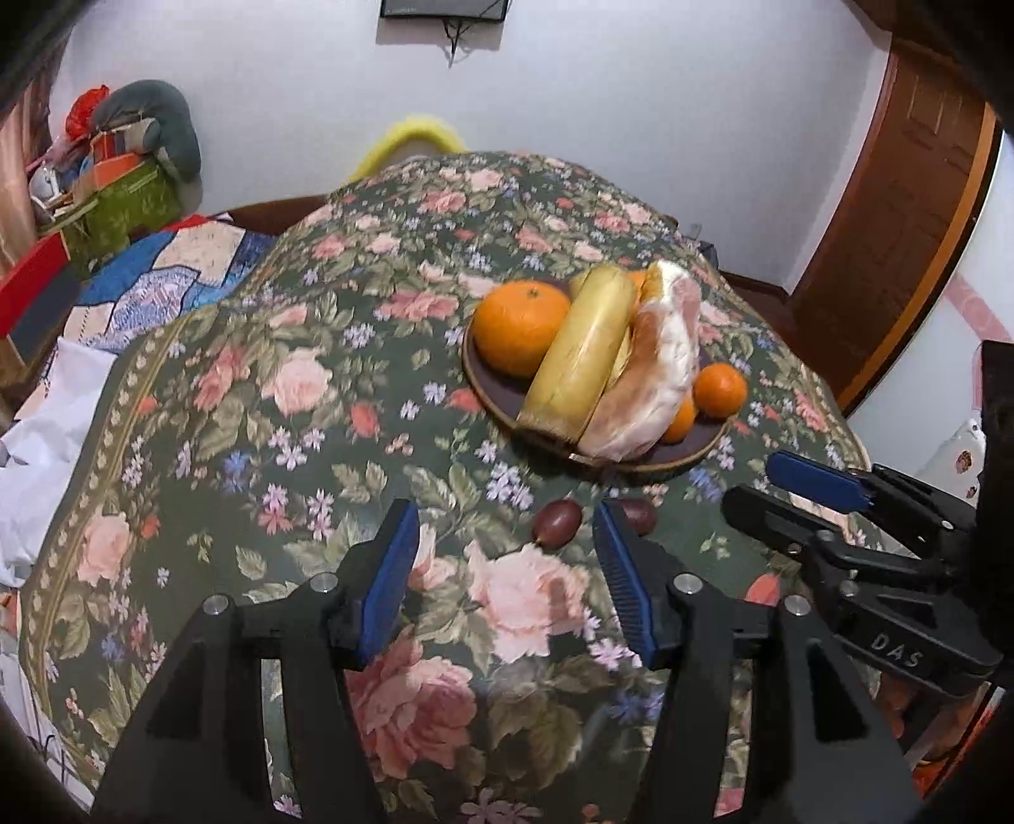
(1) For my lab report, what is the width of the banana (centimeters)?
Solution: roughly 3.5 cm
(2) How far off is the dark plate seen at (x=492, y=395) from the banana seen at (x=585, y=347) (centimeters)?
Solution: roughly 6.4 cm
(3) Which is farther out, the loose fruit or the dark plate?
Solution: the dark plate
(4) Where along the depth axis is the banana, counting from the camera (centimeters)?
Solution: roughly 19.5 cm
